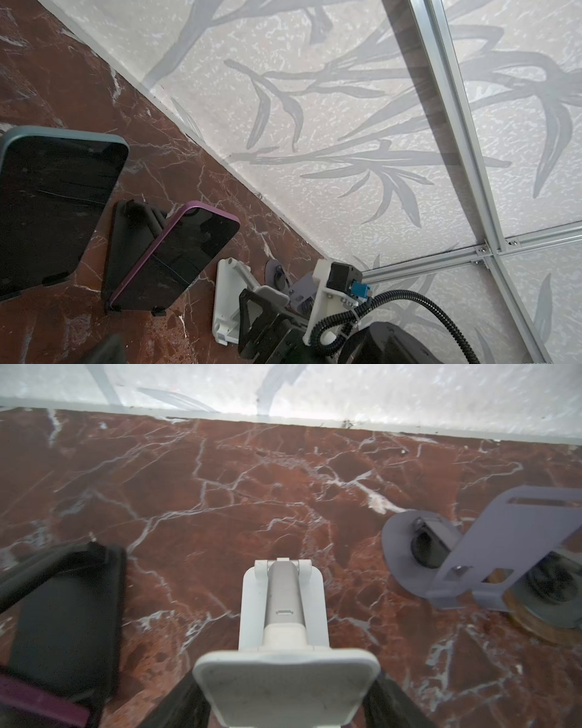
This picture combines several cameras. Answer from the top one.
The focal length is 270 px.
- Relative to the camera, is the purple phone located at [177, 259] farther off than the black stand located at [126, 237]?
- no
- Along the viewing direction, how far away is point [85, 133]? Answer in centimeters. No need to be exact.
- Close to 16cm.
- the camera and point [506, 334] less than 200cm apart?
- yes
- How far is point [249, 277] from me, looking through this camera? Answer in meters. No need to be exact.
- 0.42m.
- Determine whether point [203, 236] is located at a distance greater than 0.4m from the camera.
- no
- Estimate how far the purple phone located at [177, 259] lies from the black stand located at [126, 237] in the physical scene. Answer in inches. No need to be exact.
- They're about 4in apart.
